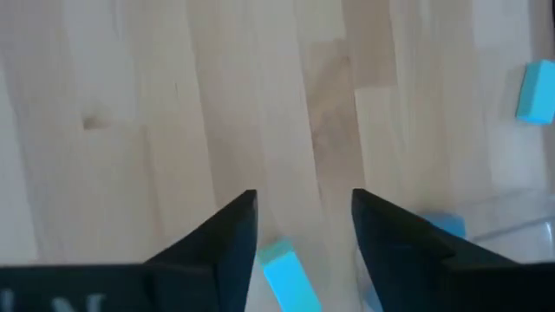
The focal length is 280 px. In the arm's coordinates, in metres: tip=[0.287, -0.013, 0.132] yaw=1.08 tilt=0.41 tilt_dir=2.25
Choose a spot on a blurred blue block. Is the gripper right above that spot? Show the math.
Blurred blue block: at (284, 272)
Where the gripper would land: (262, 178)
Error right in the image ≈ 0.015 m
Error up in the image ≈ -0.074 m
Image right, in the arm's axes = (cos(yaw), sin(yaw)) = (cos(1.08), sin(1.08)) = (0.471, 0.882)
Image up, in the arm's axes = (-sin(yaw), cos(yaw)) = (-0.882, 0.471)
Move = error right × image right + error up × image up = 0.015 × (0.471, 0.882) + (-0.074) × (-0.882, 0.471) = (0.072, -0.022) m
Target = tip + move = (0.287, -0.013) + (0.072, -0.022) = (0.359, -0.035) m
Length of the move = √(0.072² + (-0.022)²) = 0.075 m
Lined up (within 0.02 m)? 0.075 ≥ 0.02, so no
